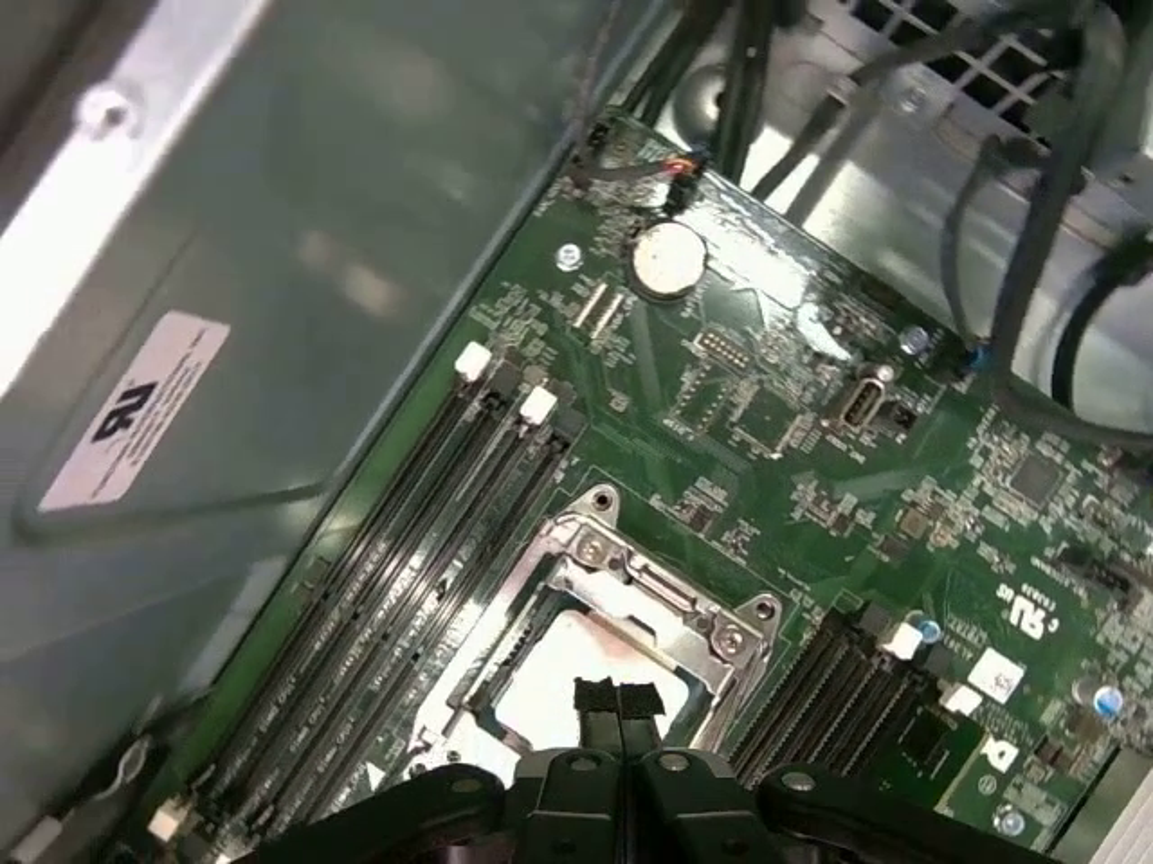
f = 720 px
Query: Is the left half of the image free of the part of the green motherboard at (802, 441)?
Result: yes
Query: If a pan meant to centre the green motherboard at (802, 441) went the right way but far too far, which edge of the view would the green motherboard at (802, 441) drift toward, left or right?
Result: left
